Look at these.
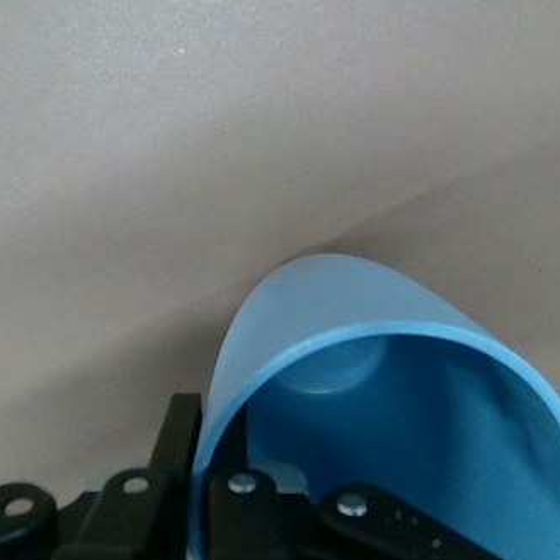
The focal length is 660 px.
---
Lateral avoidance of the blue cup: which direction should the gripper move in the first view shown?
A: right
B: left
B: left
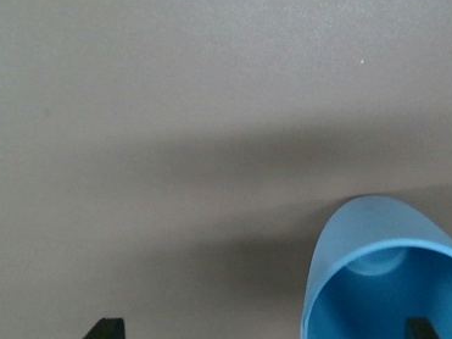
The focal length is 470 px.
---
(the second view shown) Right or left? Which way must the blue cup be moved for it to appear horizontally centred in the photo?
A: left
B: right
A: left
